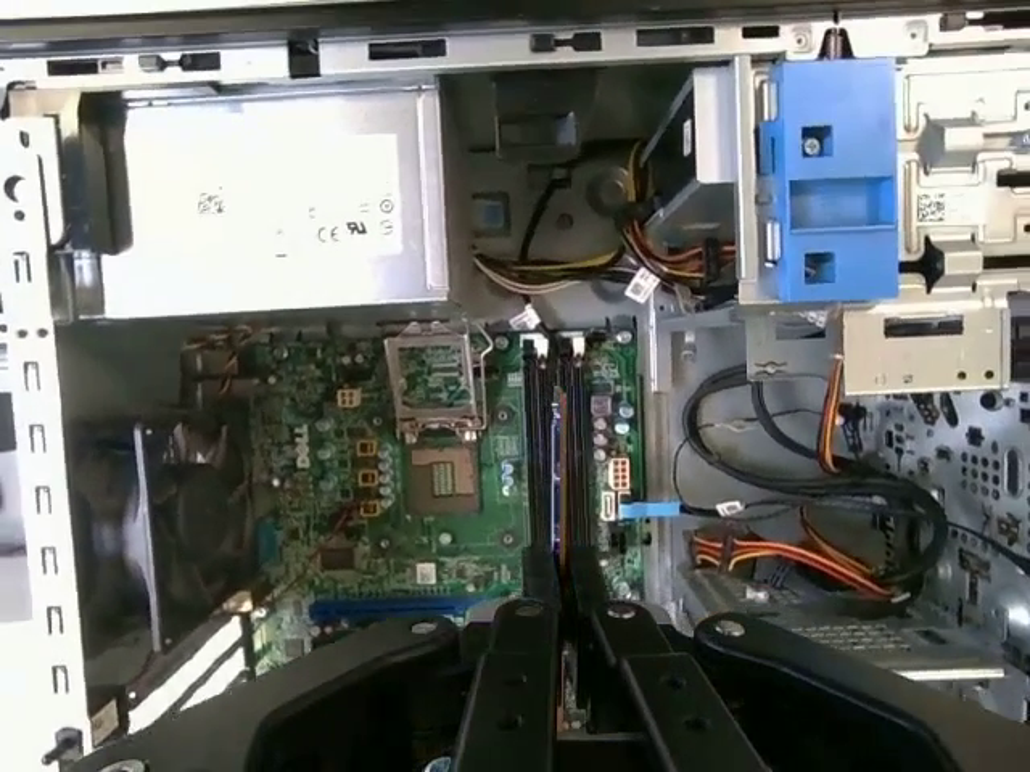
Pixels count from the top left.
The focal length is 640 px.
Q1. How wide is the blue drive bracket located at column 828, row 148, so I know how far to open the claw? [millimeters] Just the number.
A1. 45

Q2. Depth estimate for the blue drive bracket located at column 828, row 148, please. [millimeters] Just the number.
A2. 218

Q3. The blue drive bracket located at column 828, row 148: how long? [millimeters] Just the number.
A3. 81

